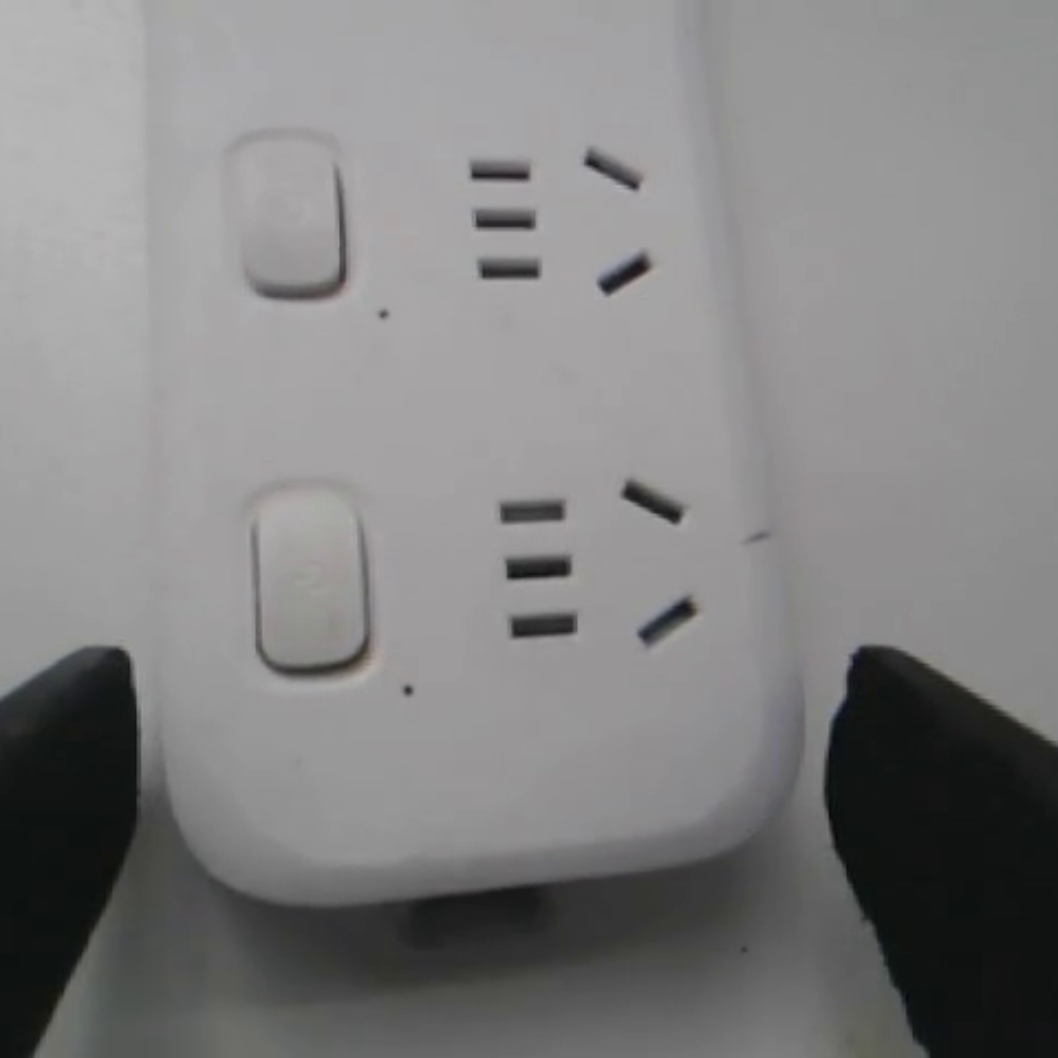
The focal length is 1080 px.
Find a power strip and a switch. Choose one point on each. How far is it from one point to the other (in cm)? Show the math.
Power strip: at (477, 629), depth ≈ 11.6 cm
Switch: at (285, 197), depth ≈ 12.6 cm
Difference across the image ≈ 5.4 cm
Depth difference = 12.6 − 11.6 = 1.0 cm
Straight-line distance = √(difference across the image² + depth difference²) = √(5.4² + 1.0²) = 5.5 cm
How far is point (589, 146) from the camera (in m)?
0.135
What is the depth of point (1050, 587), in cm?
16.3
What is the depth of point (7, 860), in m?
0.090
